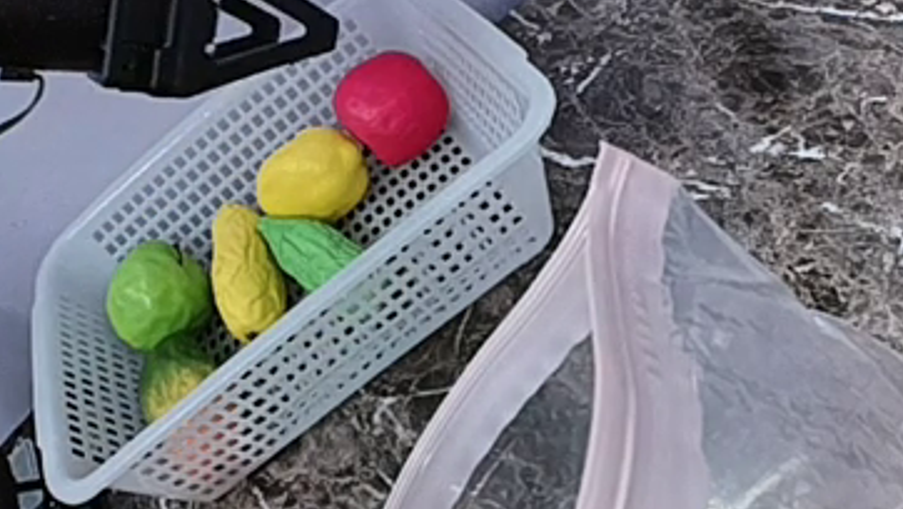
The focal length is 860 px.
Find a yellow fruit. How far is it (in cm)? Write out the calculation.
Location: (315, 178)
Edges: (313, 128), (313, 218)
Apparent size = 218 − 128 = 90 px
Actual size ≈ 6.1 cm
Depth = focal length × actual size ÷ apparent size = 860 × 6.1 ÷ 90 = 58.3 cm
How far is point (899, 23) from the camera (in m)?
0.457
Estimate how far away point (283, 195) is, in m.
0.555
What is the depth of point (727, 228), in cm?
44.1
